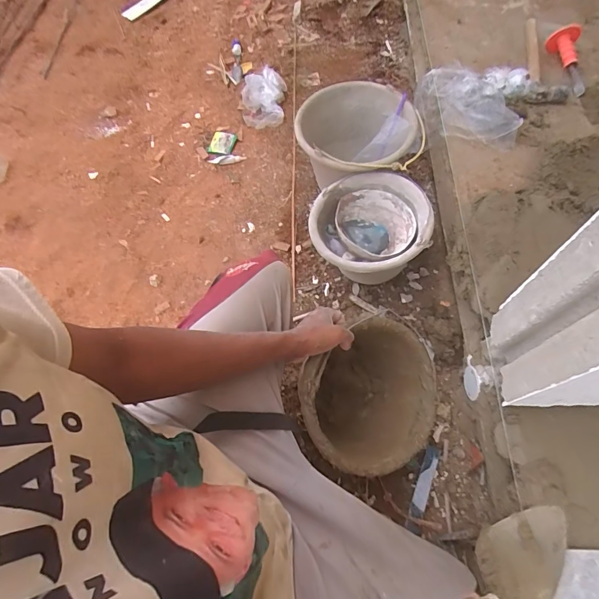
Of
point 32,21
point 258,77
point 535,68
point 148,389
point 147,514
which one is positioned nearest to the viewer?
point 147,514

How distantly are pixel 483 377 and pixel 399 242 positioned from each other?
343 mm

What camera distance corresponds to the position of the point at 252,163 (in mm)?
1153

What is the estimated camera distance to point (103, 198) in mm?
1120

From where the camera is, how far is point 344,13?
4.540ft

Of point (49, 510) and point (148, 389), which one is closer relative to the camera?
point (49, 510)

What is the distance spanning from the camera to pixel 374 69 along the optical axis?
1259 mm

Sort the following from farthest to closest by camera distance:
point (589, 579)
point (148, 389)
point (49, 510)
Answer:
point (589, 579), point (148, 389), point (49, 510)

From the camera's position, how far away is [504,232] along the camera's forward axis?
2.401ft

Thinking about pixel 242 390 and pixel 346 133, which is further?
pixel 346 133

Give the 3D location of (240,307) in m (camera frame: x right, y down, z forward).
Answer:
(-0.091, 0.011, 0.593)

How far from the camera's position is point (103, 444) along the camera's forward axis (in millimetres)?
247

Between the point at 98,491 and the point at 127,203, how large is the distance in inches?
40.81

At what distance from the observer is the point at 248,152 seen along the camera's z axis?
1166 mm

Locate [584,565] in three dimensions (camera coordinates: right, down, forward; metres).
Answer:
(0.378, 0.351, 0.522)

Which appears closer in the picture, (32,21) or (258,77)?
(258,77)

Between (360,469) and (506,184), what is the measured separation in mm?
678

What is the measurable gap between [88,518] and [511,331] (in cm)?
55.0

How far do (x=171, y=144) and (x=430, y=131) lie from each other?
79.8 cm

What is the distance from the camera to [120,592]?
204 millimetres

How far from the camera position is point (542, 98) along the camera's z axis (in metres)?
0.910

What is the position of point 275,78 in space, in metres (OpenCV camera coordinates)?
(-0.076, -0.692, 1.165)

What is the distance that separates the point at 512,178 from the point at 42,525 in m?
0.971
